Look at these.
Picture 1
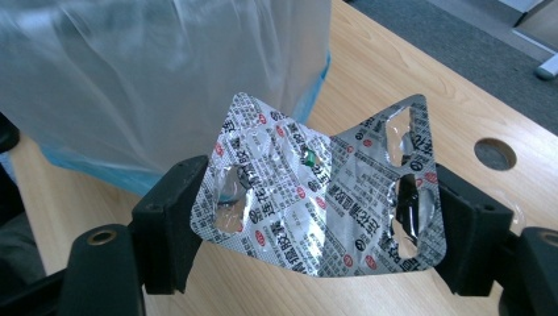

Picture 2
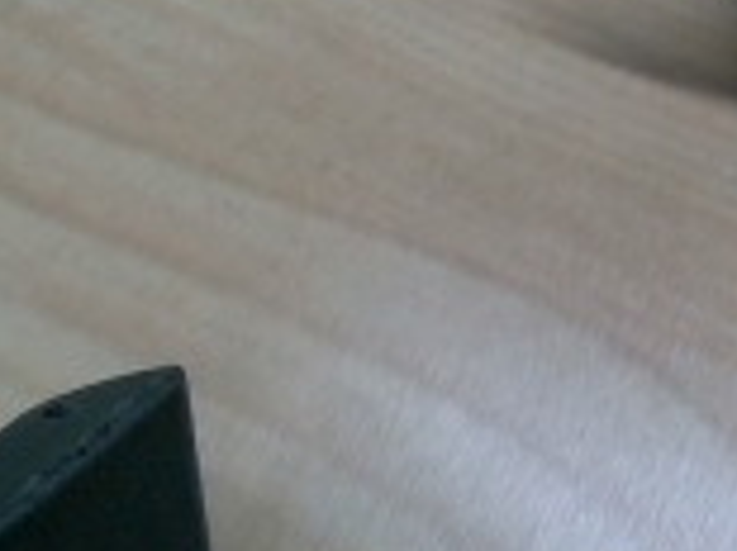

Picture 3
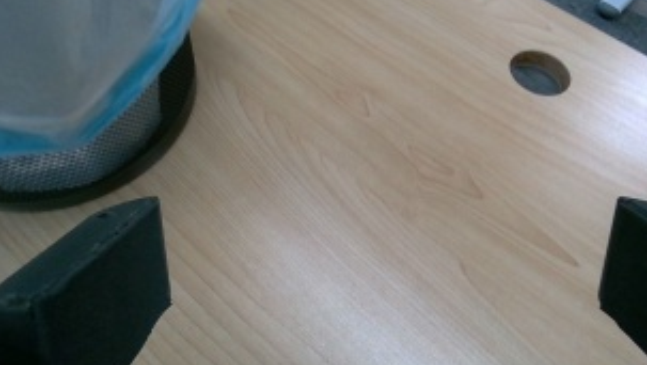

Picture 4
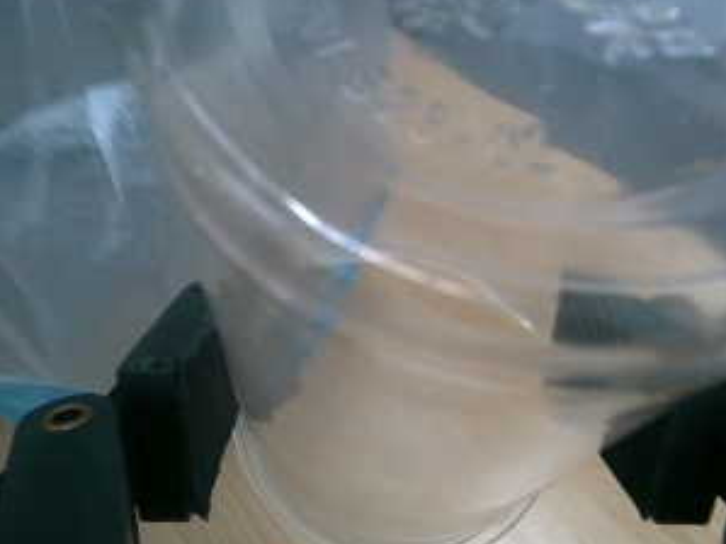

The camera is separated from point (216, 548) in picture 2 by 10 cm.
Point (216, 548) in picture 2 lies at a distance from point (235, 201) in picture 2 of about 4 cm.
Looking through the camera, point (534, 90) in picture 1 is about 118 cm away.
